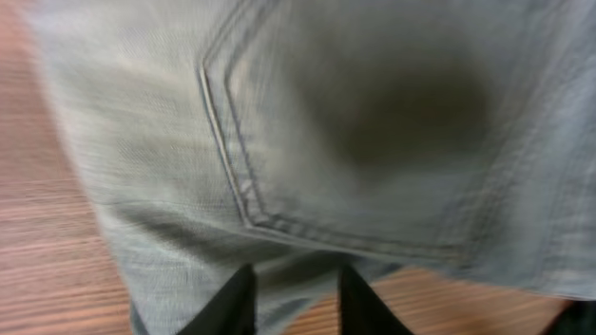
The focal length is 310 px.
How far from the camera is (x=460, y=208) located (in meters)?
0.217

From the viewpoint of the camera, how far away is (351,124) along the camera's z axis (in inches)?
6.87

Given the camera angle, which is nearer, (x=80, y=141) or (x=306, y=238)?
(x=80, y=141)

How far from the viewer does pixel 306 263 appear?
196mm

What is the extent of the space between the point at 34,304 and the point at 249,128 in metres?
0.149

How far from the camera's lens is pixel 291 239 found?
7.35 inches

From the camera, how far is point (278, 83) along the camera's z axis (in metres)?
0.152

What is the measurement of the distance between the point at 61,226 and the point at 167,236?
50 millimetres

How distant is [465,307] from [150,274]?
0.978 ft

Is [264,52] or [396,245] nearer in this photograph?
[264,52]

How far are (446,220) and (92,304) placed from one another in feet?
0.756

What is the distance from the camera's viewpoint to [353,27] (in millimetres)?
153

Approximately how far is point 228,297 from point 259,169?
0.100 metres

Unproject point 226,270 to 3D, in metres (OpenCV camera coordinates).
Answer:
(-0.043, 0.062, 0.185)

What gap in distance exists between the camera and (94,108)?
5.30 inches

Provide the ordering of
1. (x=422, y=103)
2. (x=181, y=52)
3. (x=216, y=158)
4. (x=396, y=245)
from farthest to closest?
(x=396, y=245)
(x=422, y=103)
(x=216, y=158)
(x=181, y=52)

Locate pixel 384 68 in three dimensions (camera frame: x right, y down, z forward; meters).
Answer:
(0.047, -0.053, 0.166)

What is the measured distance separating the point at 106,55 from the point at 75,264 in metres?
0.111

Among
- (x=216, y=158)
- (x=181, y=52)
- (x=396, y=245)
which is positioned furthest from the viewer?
(x=396, y=245)

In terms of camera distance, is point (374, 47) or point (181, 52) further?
point (374, 47)

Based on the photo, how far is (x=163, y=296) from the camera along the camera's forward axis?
0.182 meters

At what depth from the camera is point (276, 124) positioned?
0.526 ft

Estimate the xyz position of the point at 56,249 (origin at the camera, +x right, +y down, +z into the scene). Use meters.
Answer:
(-0.123, 0.042, 0.156)
